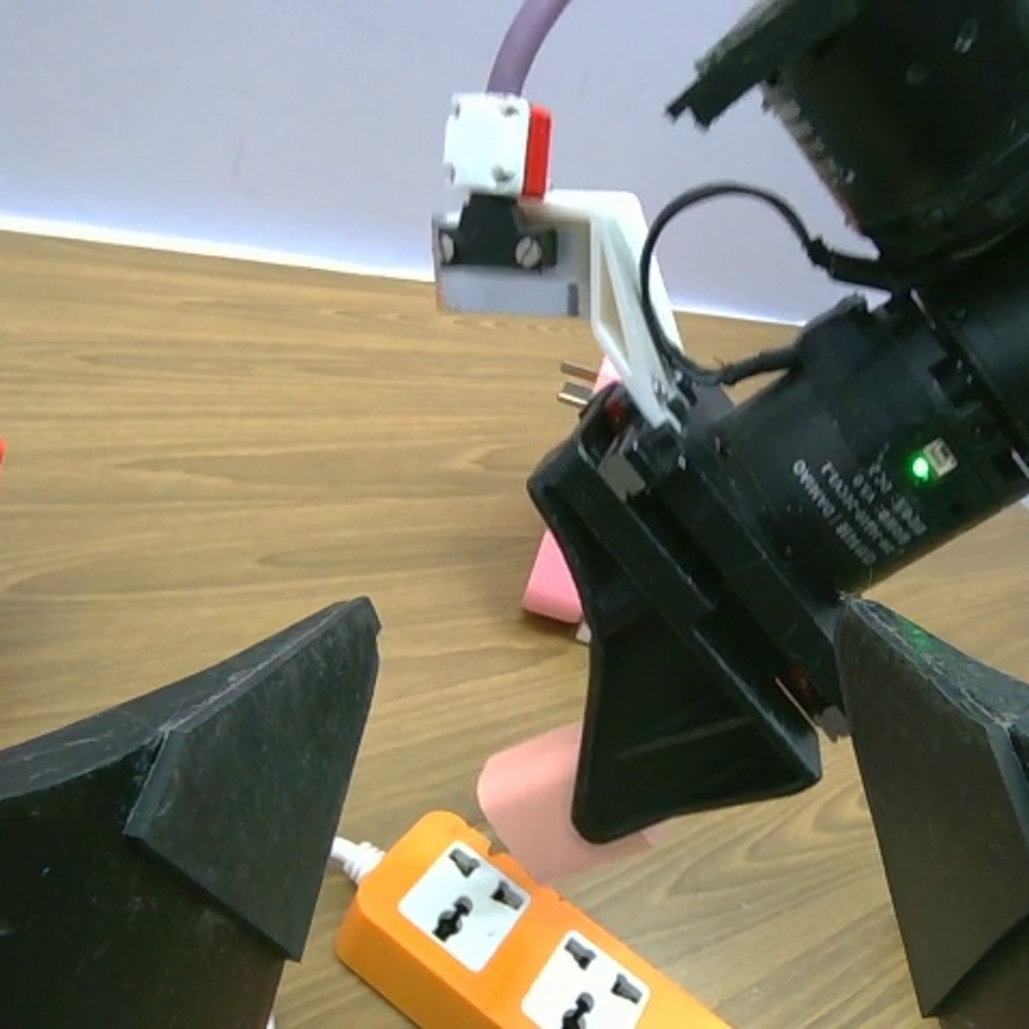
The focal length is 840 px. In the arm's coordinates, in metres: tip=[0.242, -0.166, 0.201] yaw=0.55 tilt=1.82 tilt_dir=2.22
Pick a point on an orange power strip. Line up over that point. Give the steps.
Orange power strip: pixel (469, 944)
Where the gripper would land: below the image
Offset right in the image ≈ 0.013 m
Offset up in the image ≈ 0.026 m
Image right, in the arm's axes = (cos(yaw), sin(yaw)) = (cos(0.55), sin(0.55)) = (0.853, 0.523)
Image up, in the arm's axes = (-sin(yaw), cos(yaw)) = (-0.523, 0.853)
Move = offset right × image right + offset up × image up = 0.013 × (0.853, 0.523) + 0.026 × (-0.523, 0.853) = (-0.003, 0.029) m
New position = tip + move = (0.242, -0.166) + (-0.003, 0.029) = (0.239, -0.137) m
Length of the move = √((-0.003)² + 0.029²) = 0.029 m
Lined up before the move (within 0.02 m)? 0.029 ≥ 0.02, so no
